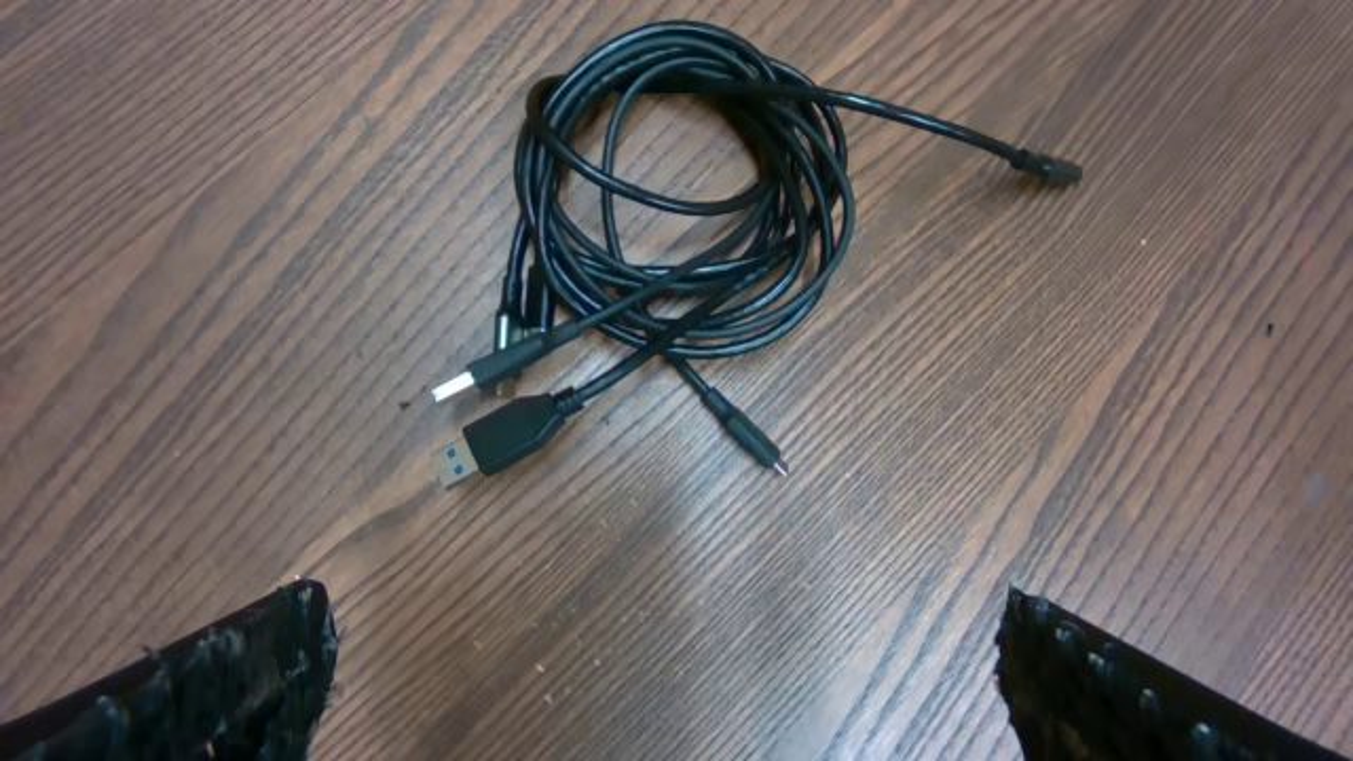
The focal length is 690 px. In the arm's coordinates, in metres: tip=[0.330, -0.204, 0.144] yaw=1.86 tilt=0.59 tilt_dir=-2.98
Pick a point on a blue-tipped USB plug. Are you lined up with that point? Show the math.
Blue-tipped USB plug: pixel (497, 440)
Where the gripper would land: (637, 531)
Gap right in the picture ≈ -0.043 m
Gap up in the picture ≈ 0.030 m
Picture right, in the arm's axes = (cos(yaw), sin(yaw)) = (cos(1.86), sin(1.86)) = (-0.285, 0.958)
Picture up, in the arm's axes = (-sin(yaw), cos(yaw)) = (-0.958, -0.285)
Move = gap right * picture right + gap up * picture up = -0.043 * (-0.285, 0.958) + 0.030 * (-0.958, -0.285) = (-0.016, -0.050) m
Goal = tip + move = (0.330, -0.204) + (-0.016, -0.050) = (0.314, -0.254) m
Distance to move = sqrt((-0.016)^2 + (-0.050)^2) = 0.052 m
Lined up (within 0.02 m)? 0.052 >= 0.02, so no
